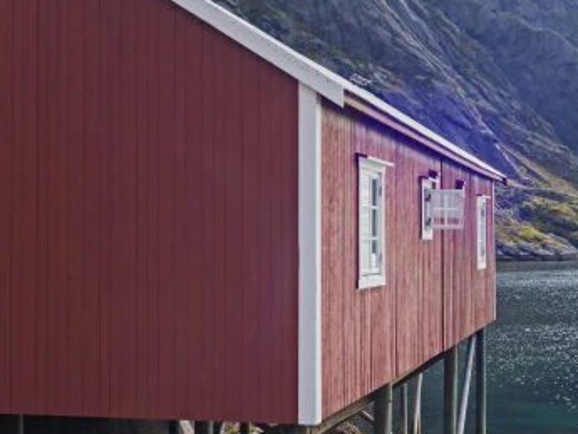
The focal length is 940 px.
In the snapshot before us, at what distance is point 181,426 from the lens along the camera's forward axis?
61.3 ft

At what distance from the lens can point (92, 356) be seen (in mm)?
11676

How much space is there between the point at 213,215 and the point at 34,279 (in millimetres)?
2451

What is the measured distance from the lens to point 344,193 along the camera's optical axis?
38.7ft

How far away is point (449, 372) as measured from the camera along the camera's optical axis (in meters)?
20.9

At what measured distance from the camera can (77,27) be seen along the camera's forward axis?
38.8 ft

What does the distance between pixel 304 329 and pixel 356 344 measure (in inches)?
70.9

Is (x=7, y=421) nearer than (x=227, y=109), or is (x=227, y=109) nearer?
(x=227, y=109)

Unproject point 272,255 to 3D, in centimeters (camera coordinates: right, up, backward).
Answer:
(-18, -44, -1087)

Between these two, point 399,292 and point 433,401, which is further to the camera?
point 433,401

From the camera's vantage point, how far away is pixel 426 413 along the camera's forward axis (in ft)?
133

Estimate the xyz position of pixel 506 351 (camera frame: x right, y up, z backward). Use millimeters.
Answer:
(13345, -8255, -56939)

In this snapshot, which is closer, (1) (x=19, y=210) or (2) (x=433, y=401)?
(1) (x=19, y=210)

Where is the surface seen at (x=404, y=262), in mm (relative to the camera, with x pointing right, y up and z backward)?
(1849, -725, -15012)

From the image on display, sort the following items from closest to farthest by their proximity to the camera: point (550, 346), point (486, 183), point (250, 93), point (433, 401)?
point (250, 93), point (486, 183), point (433, 401), point (550, 346)

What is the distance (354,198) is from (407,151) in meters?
3.46

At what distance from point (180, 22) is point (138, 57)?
26.8 inches

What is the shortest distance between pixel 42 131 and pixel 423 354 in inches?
306

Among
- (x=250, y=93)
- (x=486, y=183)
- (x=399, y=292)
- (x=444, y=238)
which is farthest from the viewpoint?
(x=486, y=183)

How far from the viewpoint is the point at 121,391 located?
11.5 meters

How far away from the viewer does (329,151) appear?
36.9 feet

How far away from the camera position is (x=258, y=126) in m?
10.9

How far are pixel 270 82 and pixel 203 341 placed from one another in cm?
308
